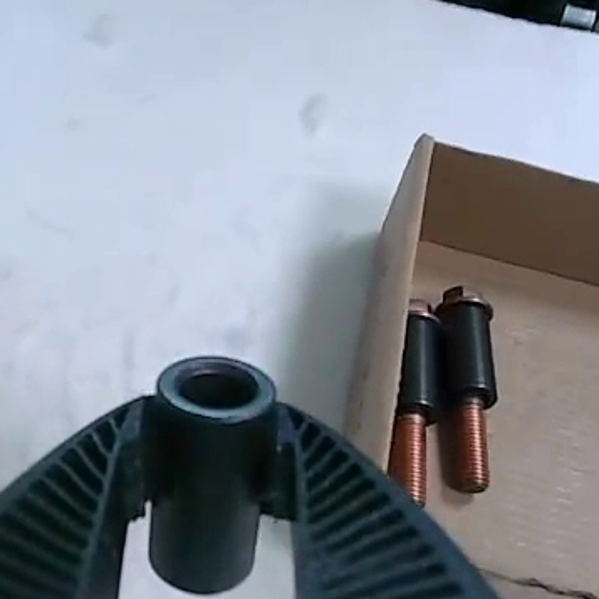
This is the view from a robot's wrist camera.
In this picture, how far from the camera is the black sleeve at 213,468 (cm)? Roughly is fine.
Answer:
About 12 cm from the camera.
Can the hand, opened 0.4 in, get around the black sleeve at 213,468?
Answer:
no
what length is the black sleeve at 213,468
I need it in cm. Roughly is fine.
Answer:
Looks like 4 cm.
